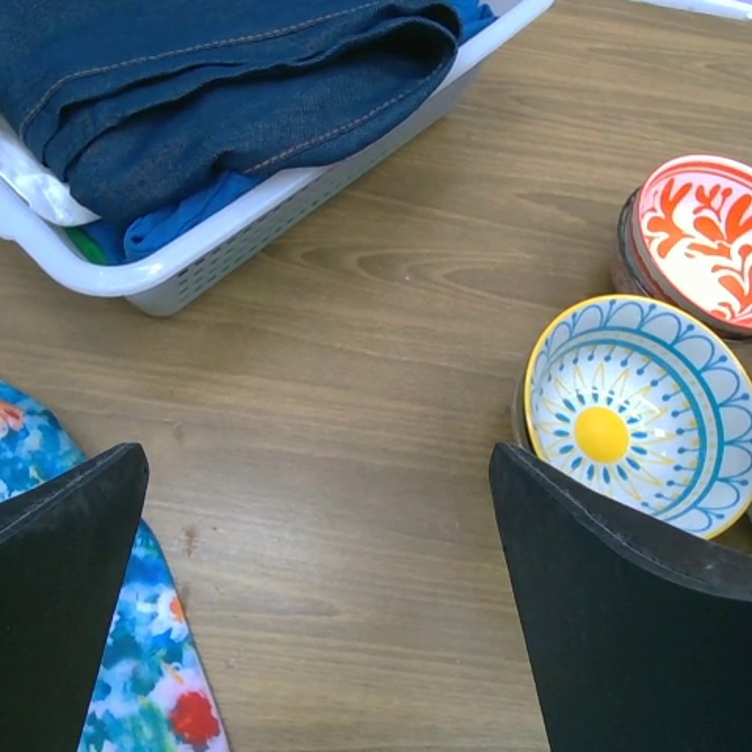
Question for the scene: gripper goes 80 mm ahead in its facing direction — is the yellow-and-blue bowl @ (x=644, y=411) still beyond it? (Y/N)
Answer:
Y
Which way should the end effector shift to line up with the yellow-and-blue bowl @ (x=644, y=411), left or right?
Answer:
Right
